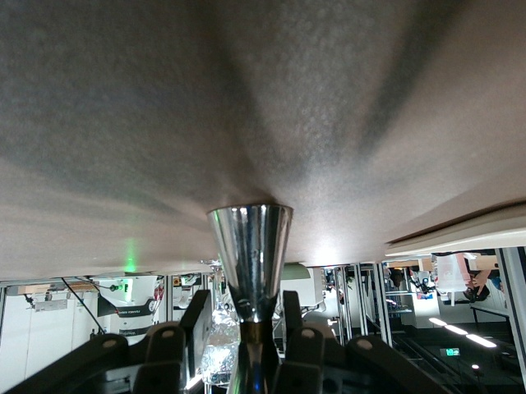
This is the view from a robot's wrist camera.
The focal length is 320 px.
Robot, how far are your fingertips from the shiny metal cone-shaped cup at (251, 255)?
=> 5.0cm
